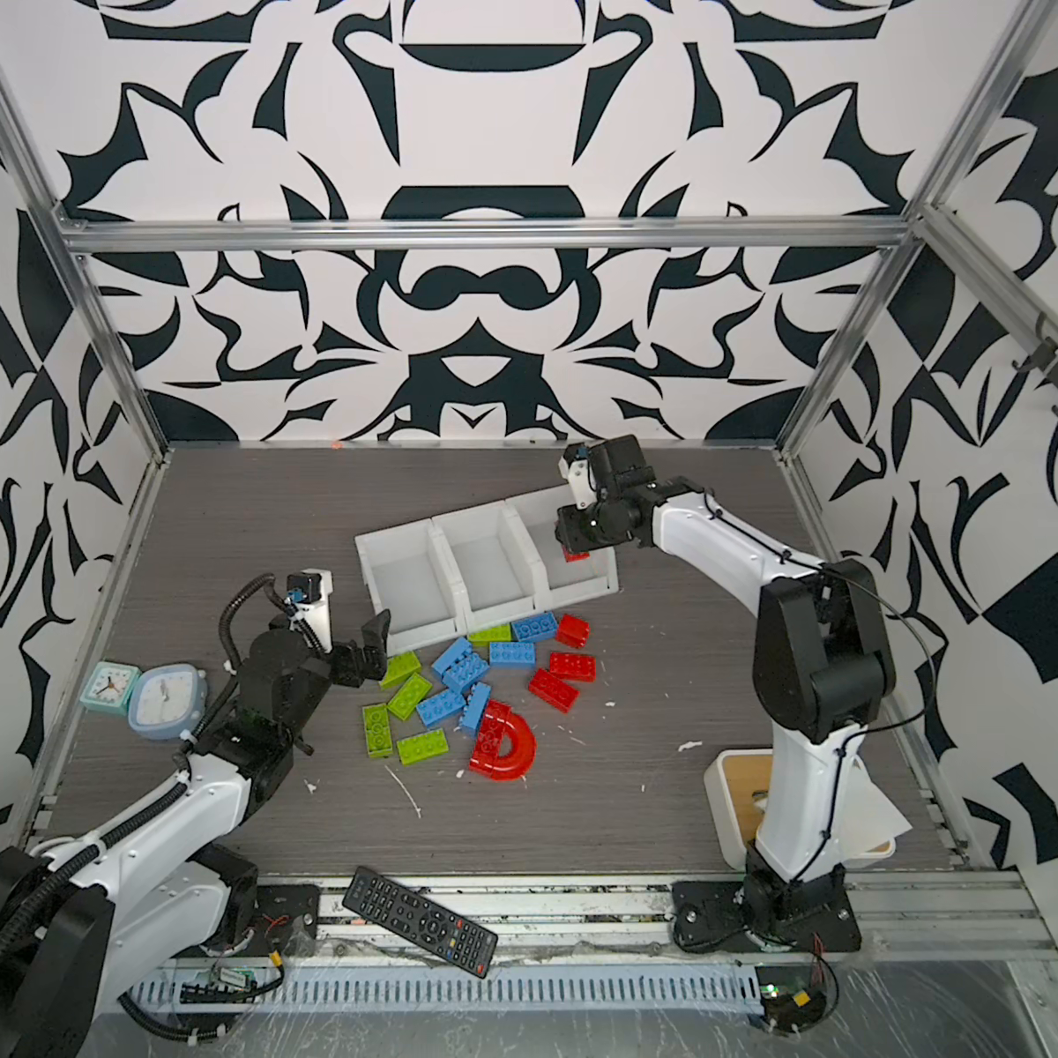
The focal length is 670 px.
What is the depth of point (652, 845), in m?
0.816
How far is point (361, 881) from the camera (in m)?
0.768
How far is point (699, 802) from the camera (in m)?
0.842
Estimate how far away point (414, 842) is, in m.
0.814
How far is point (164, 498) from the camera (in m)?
1.209
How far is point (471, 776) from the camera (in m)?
0.862
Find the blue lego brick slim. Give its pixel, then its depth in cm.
(478, 694), 90.4 cm
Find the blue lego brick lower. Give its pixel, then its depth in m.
(435, 709), 0.898 m
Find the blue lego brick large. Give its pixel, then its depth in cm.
(460, 666), 93.1 cm
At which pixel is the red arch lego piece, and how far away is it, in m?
(504, 747), 0.880 m
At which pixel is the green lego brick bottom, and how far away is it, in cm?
(434, 743), 88.0 cm
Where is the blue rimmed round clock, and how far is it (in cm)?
(166, 701), 89.2 cm
